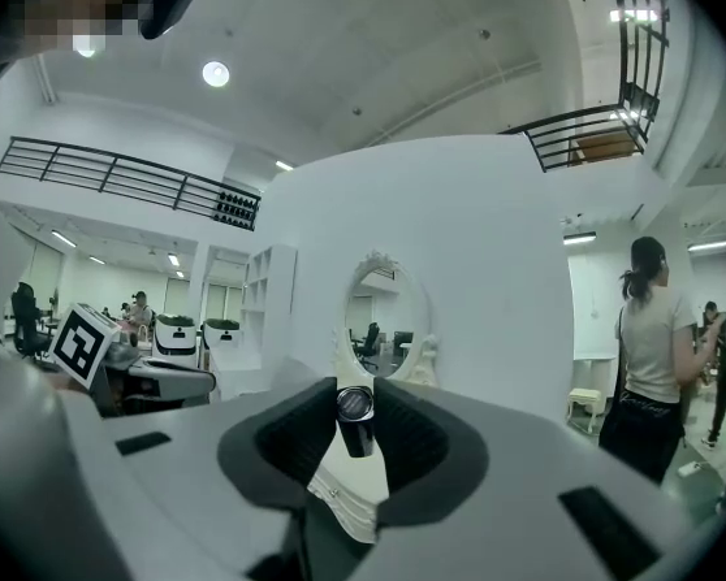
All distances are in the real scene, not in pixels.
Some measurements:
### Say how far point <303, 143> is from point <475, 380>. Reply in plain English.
Estimated: 5.74 meters.

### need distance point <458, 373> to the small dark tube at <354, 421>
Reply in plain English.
My estimate is 0.78 meters.

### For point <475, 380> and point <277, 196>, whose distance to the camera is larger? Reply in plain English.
I'd go with point <277, 196>.

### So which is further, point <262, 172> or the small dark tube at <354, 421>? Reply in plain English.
Point <262, 172> is deeper.

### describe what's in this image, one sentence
A gripper holds a small dark cylindrical item in a bright white indoor space with an upper level, with furniture and several people in the background.

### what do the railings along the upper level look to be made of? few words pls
Black-painted metal

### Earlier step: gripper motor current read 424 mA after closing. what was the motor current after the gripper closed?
The gripper motor current read 424 mA after closing.

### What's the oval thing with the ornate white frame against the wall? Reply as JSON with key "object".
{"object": "mirror"}

